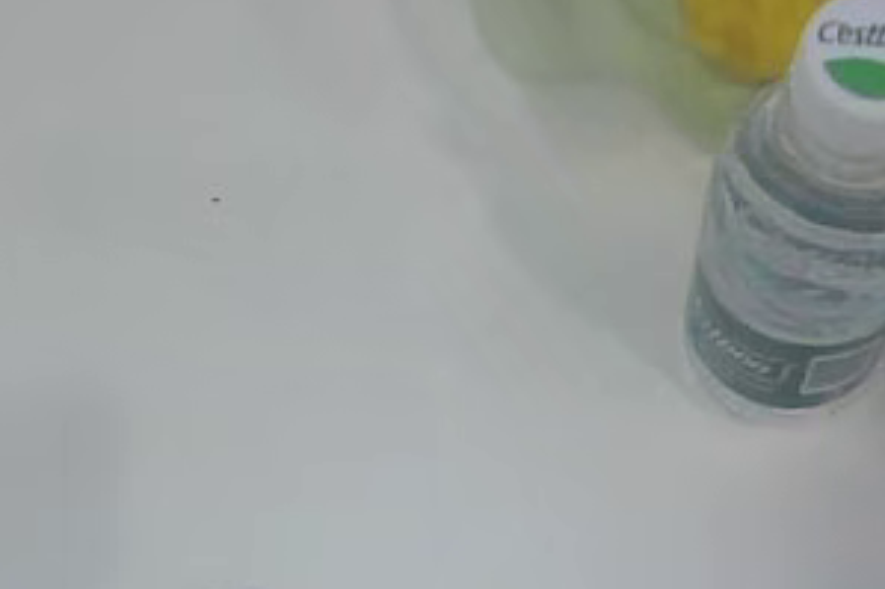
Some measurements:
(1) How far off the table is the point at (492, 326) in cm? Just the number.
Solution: 0.0
